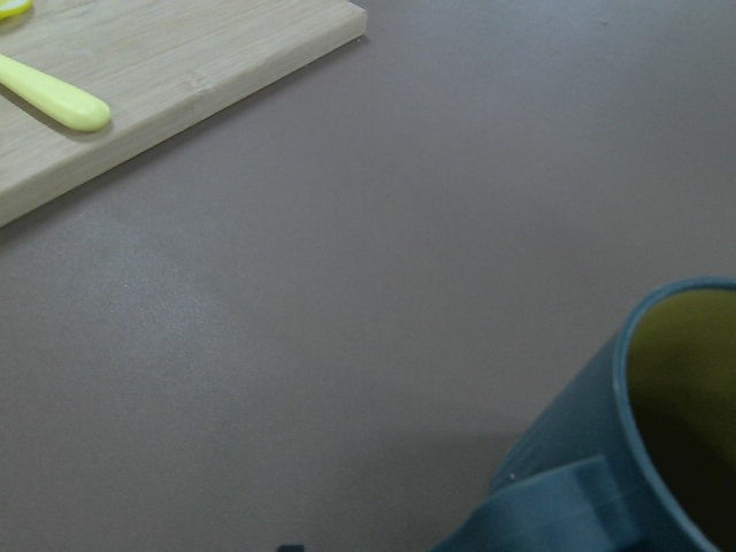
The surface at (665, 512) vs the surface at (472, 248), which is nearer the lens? surface at (665, 512)
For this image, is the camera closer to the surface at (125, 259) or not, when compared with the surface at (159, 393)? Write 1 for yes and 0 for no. 0
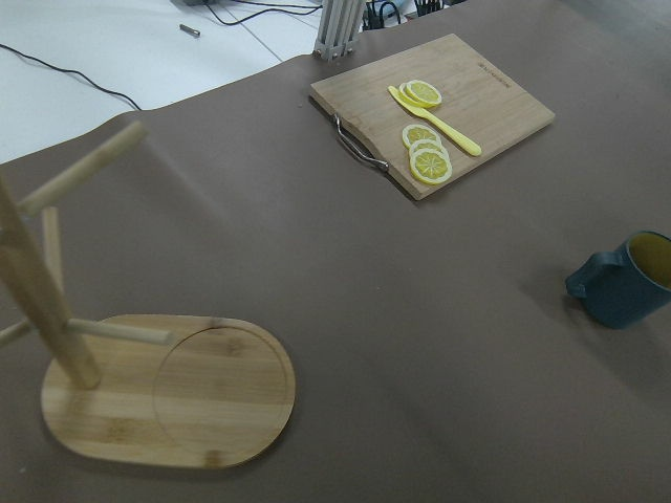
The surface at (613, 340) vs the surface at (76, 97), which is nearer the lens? surface at (613, 340)
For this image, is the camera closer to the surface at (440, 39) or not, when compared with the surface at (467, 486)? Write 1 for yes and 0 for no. 0
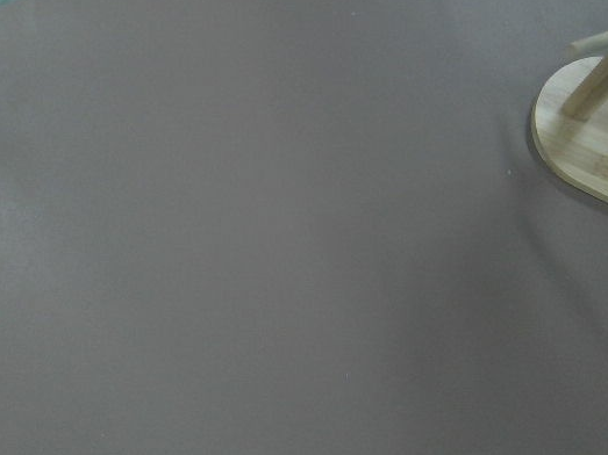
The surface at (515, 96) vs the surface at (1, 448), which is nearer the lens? surface at (1, 448)
